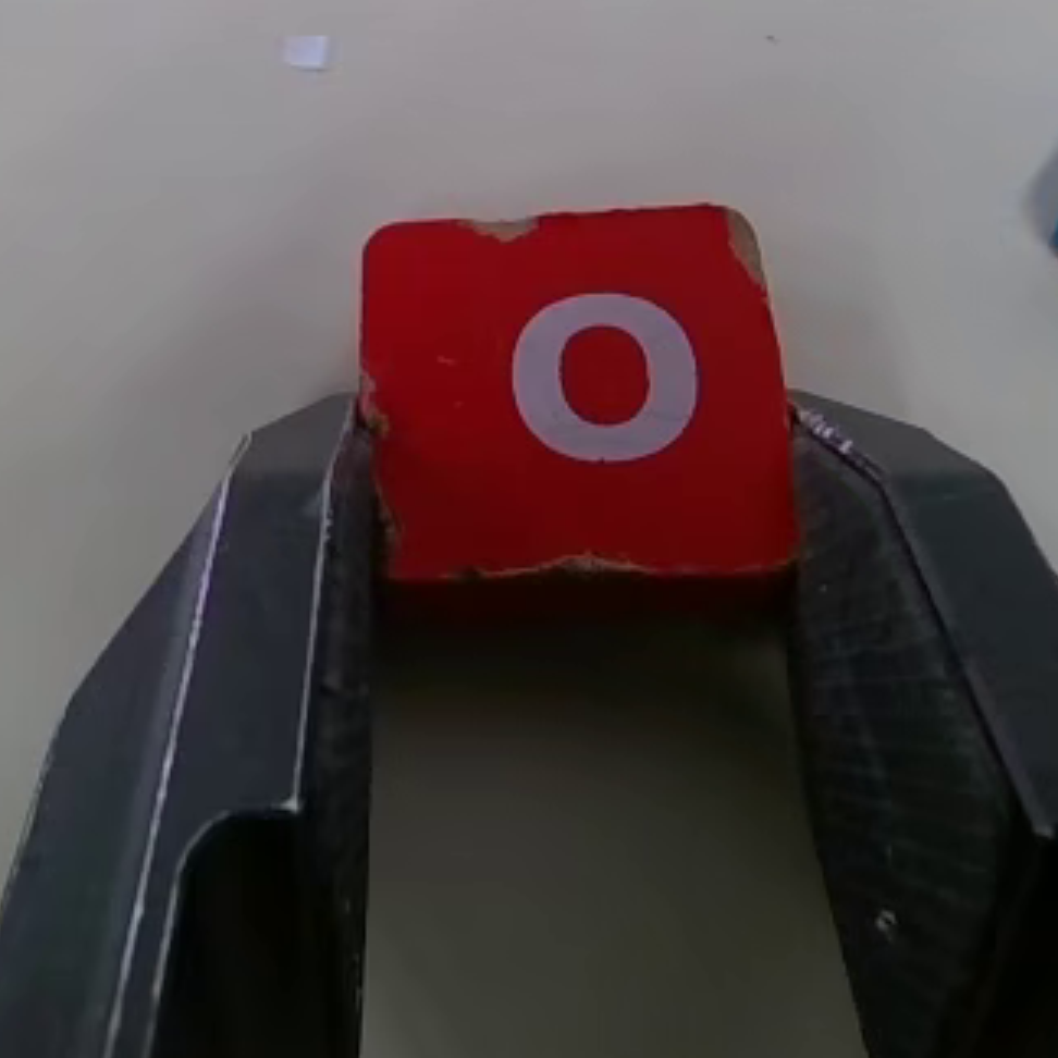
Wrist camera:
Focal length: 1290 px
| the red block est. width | 3.0 cm |
